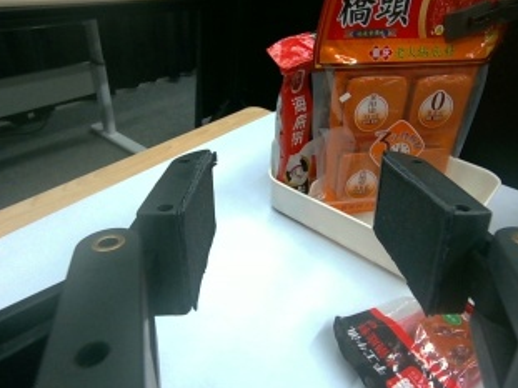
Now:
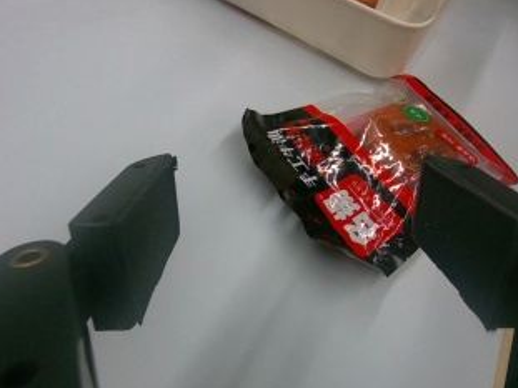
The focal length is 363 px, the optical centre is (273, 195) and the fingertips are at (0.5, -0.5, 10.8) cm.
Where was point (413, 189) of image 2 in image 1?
[457, 380]
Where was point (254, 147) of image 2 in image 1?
[341, 344]
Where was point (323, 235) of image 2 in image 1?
out of view
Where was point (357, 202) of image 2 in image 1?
out of view
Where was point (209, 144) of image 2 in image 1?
[308, 338]
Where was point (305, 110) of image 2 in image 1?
[371, 313]
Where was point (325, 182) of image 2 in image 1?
[392, 371]
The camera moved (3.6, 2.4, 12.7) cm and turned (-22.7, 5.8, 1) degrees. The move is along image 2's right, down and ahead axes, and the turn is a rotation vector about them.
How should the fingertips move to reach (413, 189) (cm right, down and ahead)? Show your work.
Match in image 1: (457, 380)
Lens distortion: small, but the parallax is too slight for a reliable depth
Depth ≈ 20.0 cm
Right of the camera = (x − centre x) × depth ÷ focal length = (413 − 273) × 20.0 ÷ 363 = 7.7 cm
Down from the camera = (y − centre y) × depth ÷ focal length = (189 − 195) × 20.0 ÷ 363 = -0.3 cm
From the fingertips = (right, down, depth) − fingertips = (7.7, -0.3, 20.0) − (0.5, -0.5, 10.8) = (7.2, 0.2, 9.2) cm
Between the fingers? no
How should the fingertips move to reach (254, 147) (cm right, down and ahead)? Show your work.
Match in image 1: (341, 344)
Lens distortion: small
Corrected for the turn = (341, 344) rotated by (22.7, -5.8, -1) degrees = (301, 191)
Shift in x = 301 − 254 = 47 px
Pixels from centre = 301 − 273 = 28 px
Depth = (focal length × move right − pixels from centre × move ahead) ÷ shift = (363 × 3.6 − 28 × 12.7) ÷ 47 = (1306.8 − 355.6) ÷ 47 = 951.2 ÷ 47 = 20.2 cm
Right of the camera = (x − centre x) × depth ÷ focal length = (254 − 273) × 20.2 ÷ 363 = -1.1 cm
Down from the camera = (y − centre y) × depth ÷ focal length = (147 − 195) × 20.2 ÷ 363 = -2.7 cm
From the fingertips = (right, down, depth) − fingertips = (-1.1, -2.7, 20.2) − (0.5, -0.5, 10.8) = (-1.6, -2.2, 9.4) cm
Between the fingers? no
